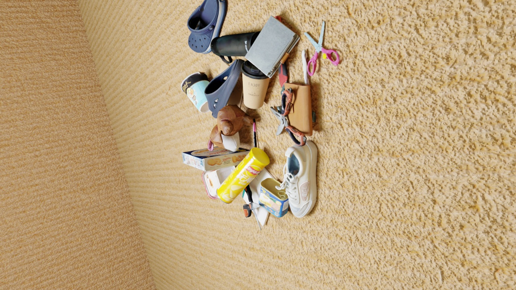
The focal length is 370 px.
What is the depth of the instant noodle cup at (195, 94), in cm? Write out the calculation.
Edges: (200, 72), (200, 112)
Real span parallel to the image plane ≈ 14.6 cm
Span in the image = 112 − 72 = 40 px
Depth = focal length × real span ÷ span in the image = 370 × 14.6 ÷ 40 = 135.1 cm
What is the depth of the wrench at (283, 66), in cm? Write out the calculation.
Edges: (280, 16), (281, 113)
Real span parallel to the image plane ≈ 26.5 cm
Span in the image = √((281 − 280)² + (113 − 16)²) = 97 px
Depth = focal length × real span ÷ span in the image = 370 × 26.5 ÷ 97 = 101.1 cm
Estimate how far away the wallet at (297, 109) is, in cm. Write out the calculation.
Edges: (301, 84), (305, 135)
Real span parallel to the image plane ≈ 13.5 cm
Span in the image = √((305 − 301)² + (135 − 84)²) = 51 px
Depth = focal length × real span ÷ span in the image = 370 × 13.5 ÷ 51 = 97.9 cm
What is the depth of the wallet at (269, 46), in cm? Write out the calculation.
Edges: (286, 26), (256, 67)
Real span parallel to the image plane ≈ 13.3 cm
Span in the image = √((286 − 256)² + (67 − 26)²) = 51 px
Depth = focal length × real span ÷ span in the image = 370 × 13.3 ÷ 51 = 96.5 cm
